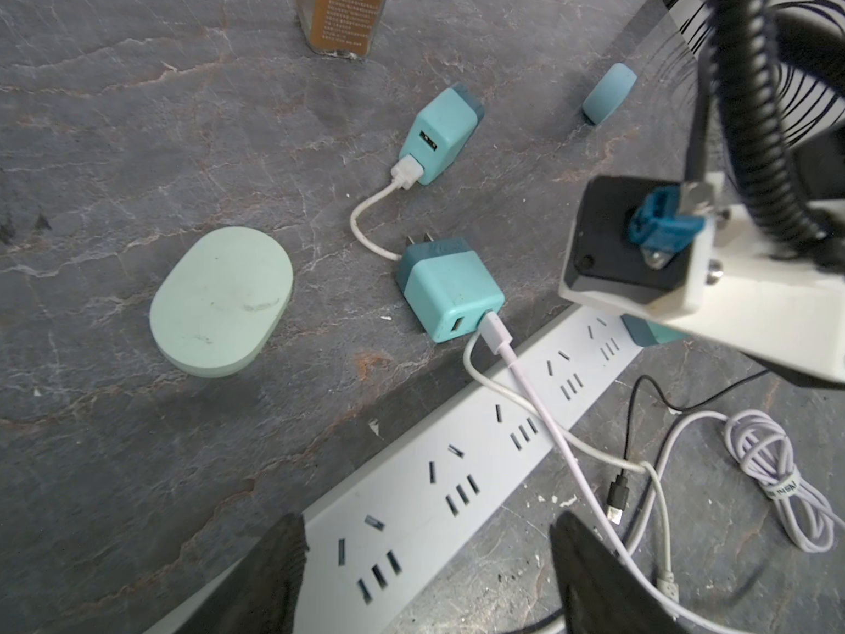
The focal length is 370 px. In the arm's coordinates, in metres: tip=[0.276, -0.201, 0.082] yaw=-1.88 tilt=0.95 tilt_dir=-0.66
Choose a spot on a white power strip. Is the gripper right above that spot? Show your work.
White power strip: pixel (471, 454)
Spot straight below the gripper: (372, 512)
Offset right in the picture ≈ 0.042 m
Offset up in the picture ≈ 0.019 m
Picture right, in the arm's axes = (cos(yaw), sin(yaw)) = (cos(-1.88), sin(-1.88)) = (-0.304, -0.953)
Picture up, in the arm's axes = (-sin(yaw), cos(yaw)) = (0.953, -0.304)
Move = offset right * picture right + offset up * picture up = 0.042 * (-0.304, -0.953) + 0.019 * (0.953, -0.304) = (0.005, -0.046) m
Target = tip + move = (0.276, -0.201) + (0.005, -0.046) = (0.281, -0.247) m
Distance to move = sqrt(0.005^2 + (-0.046)^2) = 0.046 m
Lined up (within 0.02 m)? 0.046 >= 0.02, so no
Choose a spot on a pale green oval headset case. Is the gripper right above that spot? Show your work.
Pale green oval headset case: pixel (222, 300)
Spot straight below the gripper: (372, 512)
Offset right in the picture ≈ -0.062 m
Offset up in the picture ≈ 0.069 m
Picture right, in the arm's axes = (cos(yaw), sin(yaw)) = (cos(-1.88), sin(-1.88)) = (-0.304, -0.953)
Picture up, in the arm's axes = (-sin(yaw), cos(yaw)) = (0.953, -0.304)
Move = offset right * picture right + offset up * picture up = -0.062 * (-0.304, -0.953) + 0.069 * (0.953, -0.304) = (0.085, 0.038) m
Target = tip + move = (0.276, -0.201) + (0.085, 0.038) = (0.361, -0.163) m
Distance to move = sqrt(0.085^2 + 0.038^2) = 0.093 m
Lined up (within 0.02 m)? 0.093 >= 0.02, so no
